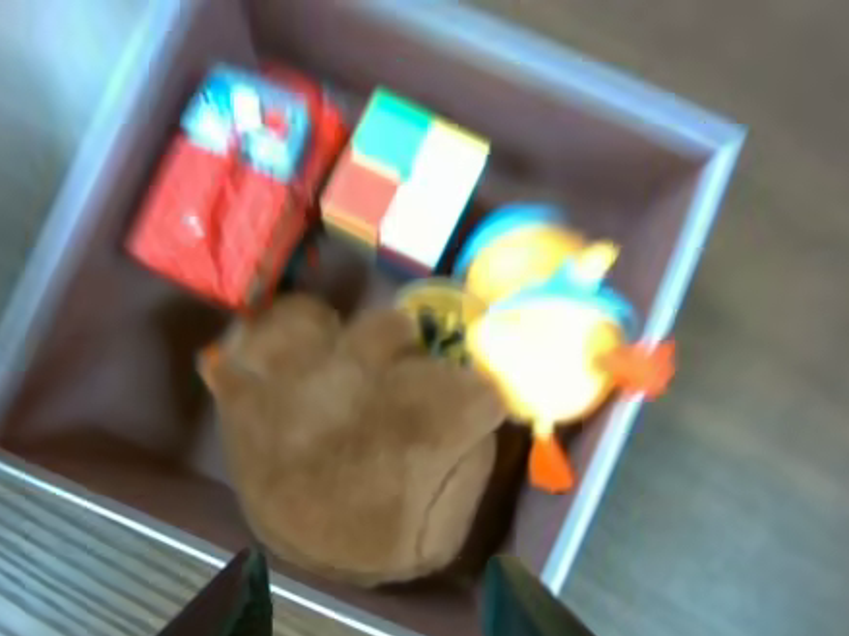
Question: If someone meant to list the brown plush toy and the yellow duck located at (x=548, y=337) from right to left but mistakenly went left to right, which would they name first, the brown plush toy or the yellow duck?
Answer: The brown plush toy.

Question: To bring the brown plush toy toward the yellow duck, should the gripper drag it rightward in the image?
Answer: Yes.

